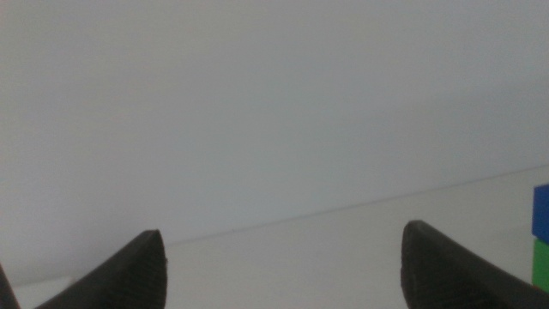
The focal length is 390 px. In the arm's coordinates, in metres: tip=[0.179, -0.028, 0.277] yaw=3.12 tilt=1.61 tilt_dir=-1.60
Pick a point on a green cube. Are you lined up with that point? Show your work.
Green cube: at (540, 270)
Where the gripper would land if lowered vertically: below the picture
Offset right in the picture ~ 0.211 m
Offset up in the picture ~ 0.199 m
Picture right, in the arm's axes = (cos(yaw), sin(yaw)) = (cos(3.12), sin(3.12)) = (-1.000, 0.022)
Picture up, in the arm's axes = (-sin(yaw), cos(yaw)) = (-0.022, -1.000)
Move = offset right * picture right + offset up * picture up = 0.211 * (-1.000, 0.022) + 0.199 * (-0.022, -1.000) = (-0.215, -0.194) m
Goal = tip + move = (0.179, -0.028) + (-0.215, -0.194) = (-0.036, -0.222) m
Length of the move = sqrt((-0.215)**2 + (-0.194)**2) = 0.290 m
Lined up (within 0.02 m)? 0.290 >= 0.02, so no
